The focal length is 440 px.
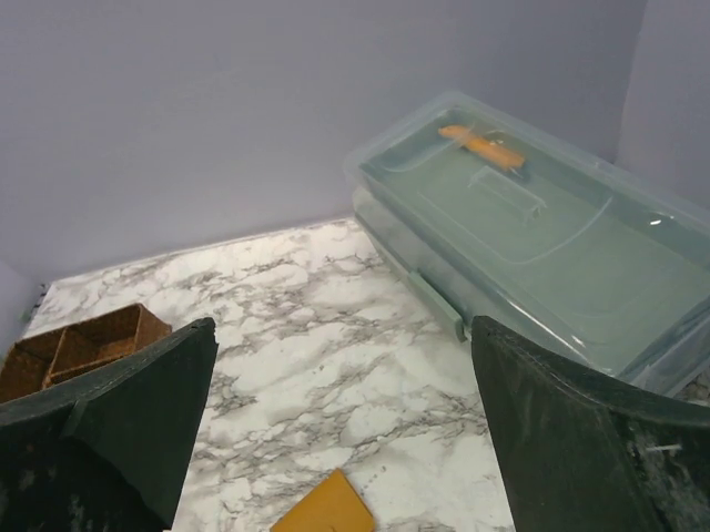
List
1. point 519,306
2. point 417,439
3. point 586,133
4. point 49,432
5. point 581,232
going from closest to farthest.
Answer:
point 49,432 → point 519,306 → point 581,232 → point 417,439 → point 586,133

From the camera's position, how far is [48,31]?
551mm

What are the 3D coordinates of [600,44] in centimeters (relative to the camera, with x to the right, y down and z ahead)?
(31.6, -29.3, 56.1)

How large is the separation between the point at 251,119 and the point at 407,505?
56.2 cm

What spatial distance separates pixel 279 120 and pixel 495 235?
15.53 inches

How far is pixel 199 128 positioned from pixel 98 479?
66.2 cm

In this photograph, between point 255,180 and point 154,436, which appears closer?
point 154,436

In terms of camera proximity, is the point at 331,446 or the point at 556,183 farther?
the point at 331,446

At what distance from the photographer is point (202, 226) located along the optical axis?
0.830 metres

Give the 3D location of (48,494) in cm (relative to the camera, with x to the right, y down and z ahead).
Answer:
(-5.0, 3.7, 7.0)

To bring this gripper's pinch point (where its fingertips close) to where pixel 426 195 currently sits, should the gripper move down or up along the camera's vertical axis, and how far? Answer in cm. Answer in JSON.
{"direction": "up", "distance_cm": 10.0}

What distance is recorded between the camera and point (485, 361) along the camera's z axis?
13.3 cm

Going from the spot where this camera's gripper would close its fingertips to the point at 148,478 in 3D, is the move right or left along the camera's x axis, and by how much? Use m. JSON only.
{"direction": "left", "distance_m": 0.044}

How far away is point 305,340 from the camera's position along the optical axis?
66.2 centimetres

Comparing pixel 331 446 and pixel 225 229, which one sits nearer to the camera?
pixel 331 446

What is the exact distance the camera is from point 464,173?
486 millimetres

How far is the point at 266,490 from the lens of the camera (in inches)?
21.38

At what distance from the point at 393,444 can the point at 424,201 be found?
0.298 m

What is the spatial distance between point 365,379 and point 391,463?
11.6 centimetres

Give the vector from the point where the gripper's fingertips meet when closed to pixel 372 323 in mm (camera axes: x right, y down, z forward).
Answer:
(26, 61, 498)

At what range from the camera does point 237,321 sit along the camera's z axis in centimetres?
72.4

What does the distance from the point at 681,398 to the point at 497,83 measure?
457 millimetres

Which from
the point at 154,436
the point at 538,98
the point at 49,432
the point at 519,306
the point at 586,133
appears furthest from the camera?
the point at 586,133

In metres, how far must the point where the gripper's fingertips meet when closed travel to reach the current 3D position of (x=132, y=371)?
0.069

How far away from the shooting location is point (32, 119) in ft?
2.121

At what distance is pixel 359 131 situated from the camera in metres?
0.668

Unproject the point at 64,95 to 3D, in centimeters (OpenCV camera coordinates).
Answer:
(-42.3, -25.0, 61.8)
